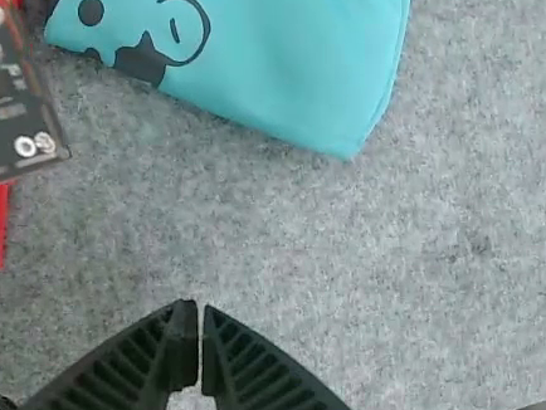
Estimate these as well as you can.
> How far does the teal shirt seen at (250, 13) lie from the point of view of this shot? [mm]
241 mm.
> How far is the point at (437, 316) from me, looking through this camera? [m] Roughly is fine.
0.31 m.
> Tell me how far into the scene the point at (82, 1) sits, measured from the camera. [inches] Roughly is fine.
9 in.
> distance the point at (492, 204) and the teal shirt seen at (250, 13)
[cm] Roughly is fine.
17 cm.
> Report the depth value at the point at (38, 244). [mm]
237 mm.
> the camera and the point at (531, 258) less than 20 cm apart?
No.
